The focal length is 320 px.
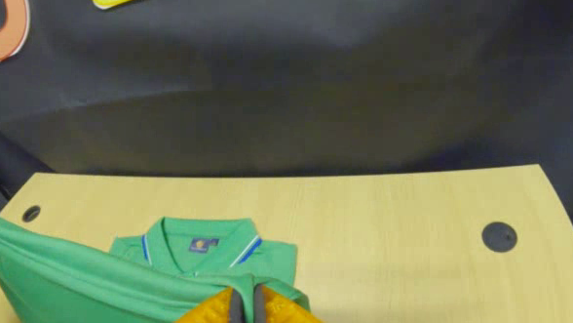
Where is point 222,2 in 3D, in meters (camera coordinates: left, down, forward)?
(0.072, -0.221, 0.332)

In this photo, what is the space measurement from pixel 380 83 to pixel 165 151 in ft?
1.237

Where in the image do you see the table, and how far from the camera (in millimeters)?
[447, 281], 312 millimeters

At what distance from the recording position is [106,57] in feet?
1.309

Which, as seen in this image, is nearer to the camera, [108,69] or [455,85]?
[455,85]

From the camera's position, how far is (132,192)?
0.535m

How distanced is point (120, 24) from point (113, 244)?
15.10 inches

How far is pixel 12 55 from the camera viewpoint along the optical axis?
394mm

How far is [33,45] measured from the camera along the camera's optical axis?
38.2 centimetres

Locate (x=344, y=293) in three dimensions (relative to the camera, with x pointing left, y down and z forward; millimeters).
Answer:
(-71, 171, 329)

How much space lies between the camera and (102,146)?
52.9cm

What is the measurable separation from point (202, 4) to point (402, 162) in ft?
1.272

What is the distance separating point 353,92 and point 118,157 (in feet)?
1.482

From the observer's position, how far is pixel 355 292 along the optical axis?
0.328 m

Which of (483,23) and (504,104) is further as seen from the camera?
(504,104)

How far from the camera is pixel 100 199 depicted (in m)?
0.530

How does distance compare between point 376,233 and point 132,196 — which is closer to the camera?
point 376,233

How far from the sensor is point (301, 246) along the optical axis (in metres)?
0.397
